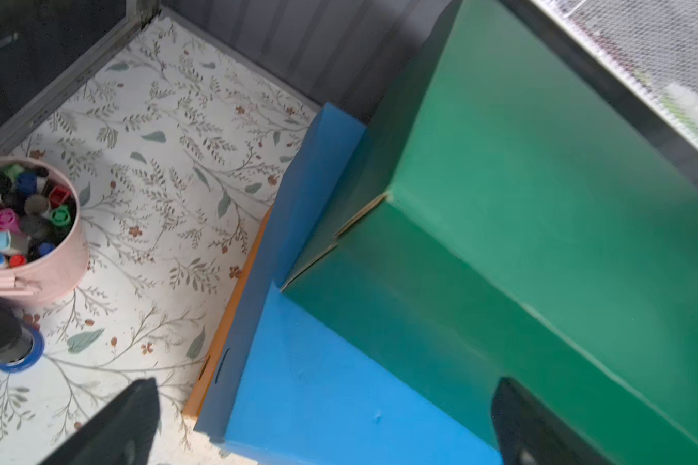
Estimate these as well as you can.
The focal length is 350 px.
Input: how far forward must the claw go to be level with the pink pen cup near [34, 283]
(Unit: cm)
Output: 16.9 cm
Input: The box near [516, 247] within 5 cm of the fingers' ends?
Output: no
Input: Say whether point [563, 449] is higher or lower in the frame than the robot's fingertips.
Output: lower
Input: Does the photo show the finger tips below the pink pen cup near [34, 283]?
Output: yes
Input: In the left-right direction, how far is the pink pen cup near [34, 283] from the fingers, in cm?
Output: left: 24.2 cm
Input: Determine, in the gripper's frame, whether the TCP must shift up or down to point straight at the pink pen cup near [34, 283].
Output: down
